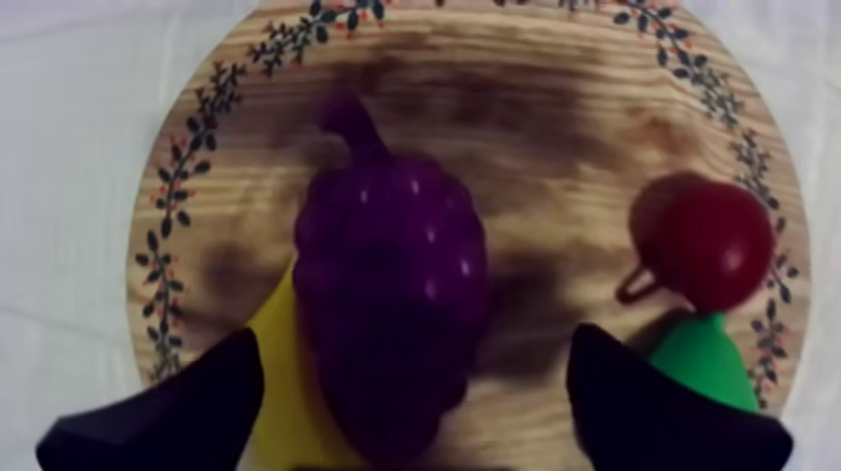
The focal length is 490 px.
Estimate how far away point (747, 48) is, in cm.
17.9
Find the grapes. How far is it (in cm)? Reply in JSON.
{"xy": [389, 287], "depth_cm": 13.9}
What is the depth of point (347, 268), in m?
0.141
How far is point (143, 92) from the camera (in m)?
0.189
